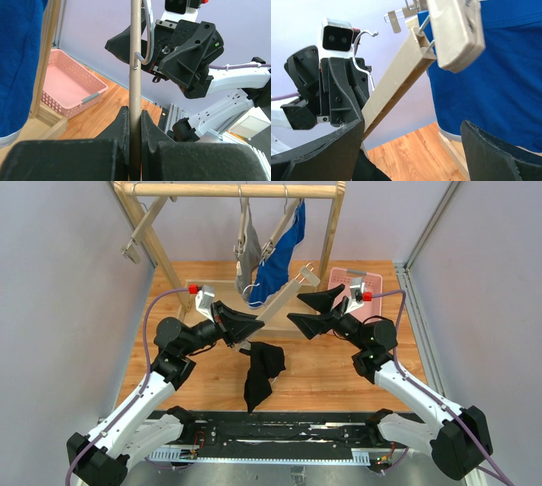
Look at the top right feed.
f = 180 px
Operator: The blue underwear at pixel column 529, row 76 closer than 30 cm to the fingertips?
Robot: Yes.
